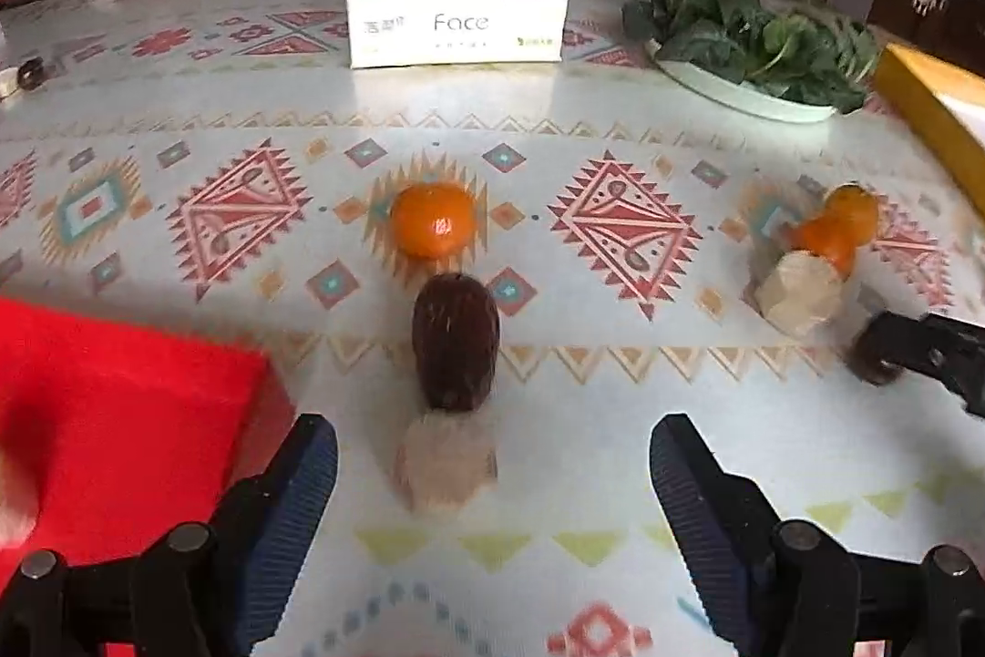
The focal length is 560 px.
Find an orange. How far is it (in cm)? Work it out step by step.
Location: (434, 222)
Edges: (390, 221), (475, 221)
Size in pixels = 475 − 390 = 85 px
Actual size ≈ 3.2 cm
Depth = focal length × actual size / size in pixels = 560 × 3.2 / 85 = 21.1 cm
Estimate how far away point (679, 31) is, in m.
0.334
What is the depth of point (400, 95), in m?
0.312
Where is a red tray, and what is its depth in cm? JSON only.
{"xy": [130, 424], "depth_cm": 16.0}
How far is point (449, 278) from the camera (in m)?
0.180
